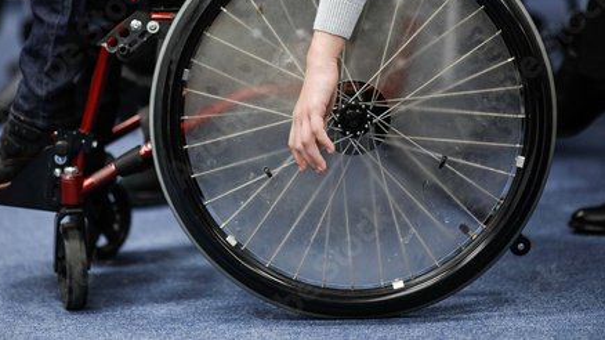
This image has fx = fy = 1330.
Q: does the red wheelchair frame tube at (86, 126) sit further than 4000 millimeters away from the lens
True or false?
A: False.
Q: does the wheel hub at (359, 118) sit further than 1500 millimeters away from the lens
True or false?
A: True.
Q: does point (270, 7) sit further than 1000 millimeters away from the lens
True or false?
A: True.
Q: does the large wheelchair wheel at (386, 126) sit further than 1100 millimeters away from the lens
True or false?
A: True.
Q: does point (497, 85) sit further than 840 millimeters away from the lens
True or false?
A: True.
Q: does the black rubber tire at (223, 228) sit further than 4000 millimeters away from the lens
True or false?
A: False.
